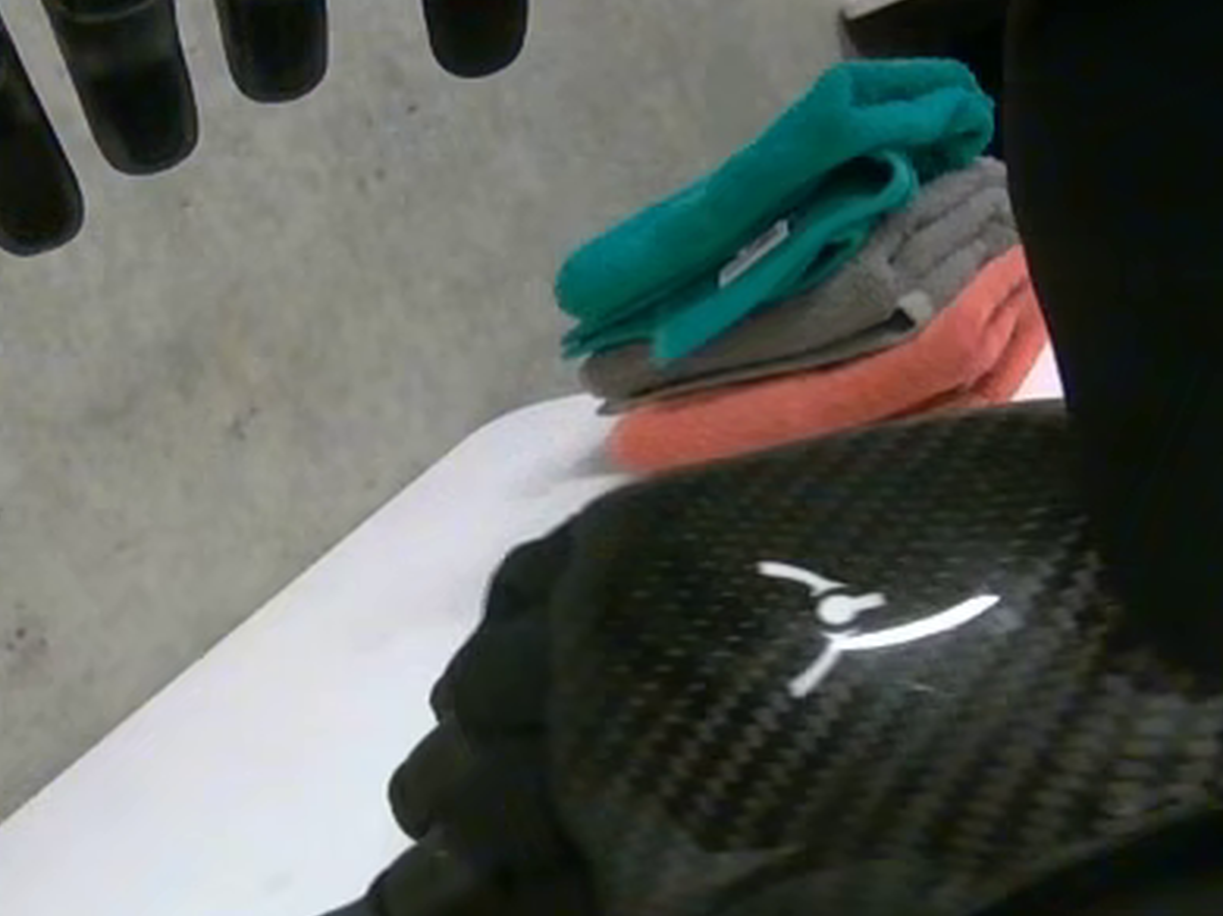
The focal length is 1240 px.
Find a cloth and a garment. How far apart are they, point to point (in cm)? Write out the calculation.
Cloth: pixel (760, 233), depth ≈ 58.6 cm
Garment: pixel (976, 352), depth ≈ 55.3 cm
Difference across the image ≈ 10.9 cm
Depth difference = 58.6 − 55.3 = 3.3 cm
Straight-line distance = √(difference across the image² + depth difference²) = √(10.9² + 3.3²) = 11.4 cm
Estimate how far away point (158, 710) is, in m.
0.712
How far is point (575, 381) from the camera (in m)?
1.101
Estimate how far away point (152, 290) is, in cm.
76.9
